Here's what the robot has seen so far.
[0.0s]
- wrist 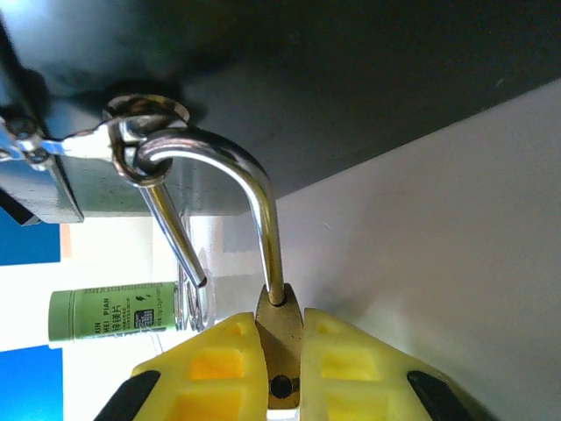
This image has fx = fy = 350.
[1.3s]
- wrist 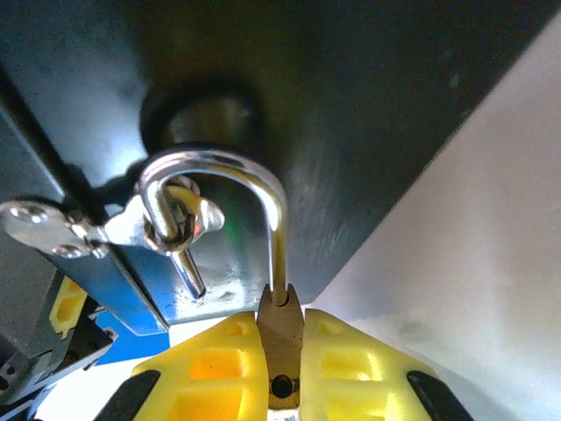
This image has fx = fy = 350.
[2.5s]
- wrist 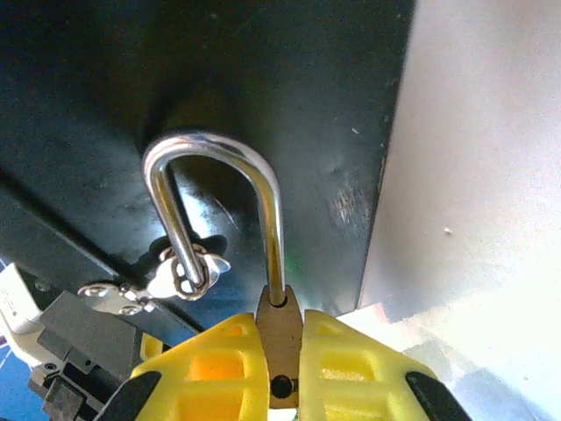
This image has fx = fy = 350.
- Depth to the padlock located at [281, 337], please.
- Looking through the camera, the padlock located at [281, 337] is about 8.1 cm away.
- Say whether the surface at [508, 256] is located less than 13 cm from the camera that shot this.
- yes
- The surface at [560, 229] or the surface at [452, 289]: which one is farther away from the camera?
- In terms of distance to the camera, between the surface at [560, 229] and the surface at [452, 289] the larger belongs to the surface at [452, 289].
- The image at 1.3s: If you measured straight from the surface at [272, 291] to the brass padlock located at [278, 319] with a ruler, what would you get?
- Between the surface at [272, 291] and the brass padlock located at [278, 319], the distance is 0.8 cm.
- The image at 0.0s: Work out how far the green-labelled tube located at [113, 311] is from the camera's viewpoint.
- Looking through the camera, the green-labelled tube located at [113, 311] is about 31.4 cm away.
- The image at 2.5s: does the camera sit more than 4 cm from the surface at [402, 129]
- yes
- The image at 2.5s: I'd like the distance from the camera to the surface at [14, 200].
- Looking through the camera, the surface at [14, 200] is about 6.5 cm away.
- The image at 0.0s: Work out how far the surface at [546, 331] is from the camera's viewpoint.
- Relative to the camera, the surface at [546, 331] sits at a depth of 5.4 cm.
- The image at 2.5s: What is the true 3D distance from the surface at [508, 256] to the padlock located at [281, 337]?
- The segment joining the surface at [508, 256] and the padlock located at [281, 337] has a length of 5.0 cm.
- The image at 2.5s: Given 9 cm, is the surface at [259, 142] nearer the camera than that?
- yes
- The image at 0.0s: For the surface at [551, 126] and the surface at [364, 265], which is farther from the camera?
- Looking at the surface at [551, 126] and the surface at [364, 265], the one further back is the surface at [364, 265].
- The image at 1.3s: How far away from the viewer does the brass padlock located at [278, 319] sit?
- The camera depth at the brass padlock located at [278, 319] is 8.6 cm.
